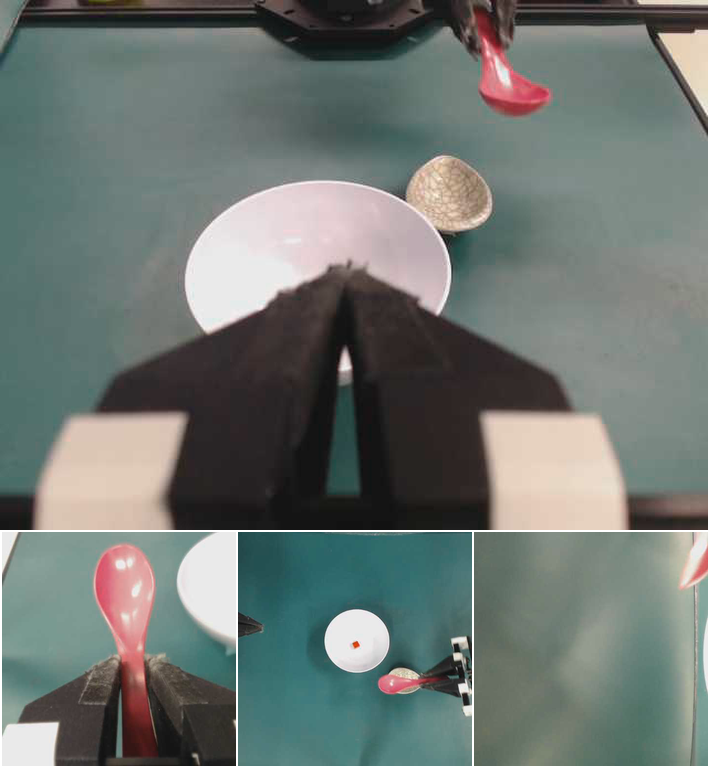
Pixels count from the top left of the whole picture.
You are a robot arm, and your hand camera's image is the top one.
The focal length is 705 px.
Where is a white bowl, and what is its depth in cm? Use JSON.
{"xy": [221, 265], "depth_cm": 44.8}
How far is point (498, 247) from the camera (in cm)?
50.0
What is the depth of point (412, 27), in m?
0.710
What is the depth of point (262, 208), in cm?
47.5
